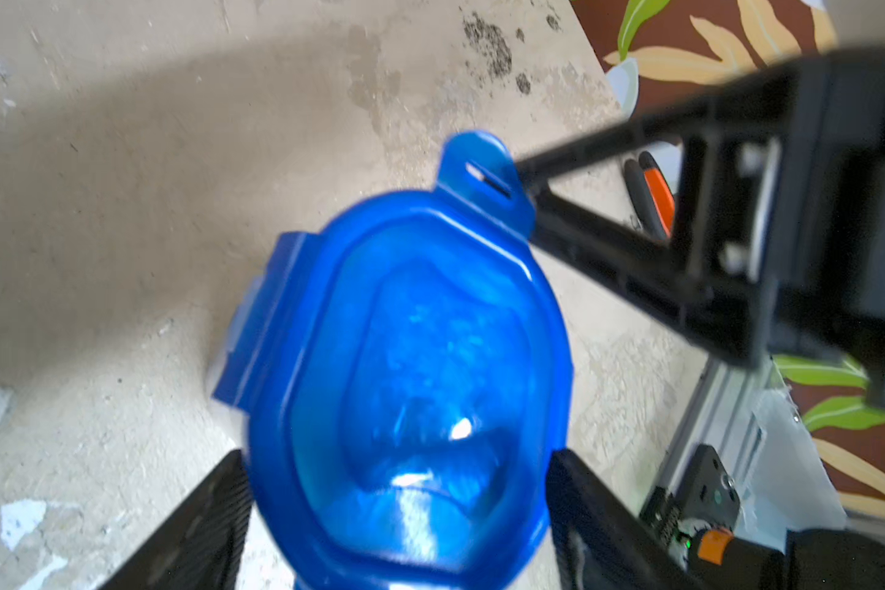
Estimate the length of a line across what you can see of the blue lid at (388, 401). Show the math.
True size ≈ 8.1 cm
Endpoints: (247, 458), (564, 332)
Size in the image = √((564 - 247)² + (458 - 332)²) = 341 px
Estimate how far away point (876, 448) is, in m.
0.479
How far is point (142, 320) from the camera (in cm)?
18.8
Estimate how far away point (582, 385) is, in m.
0.332
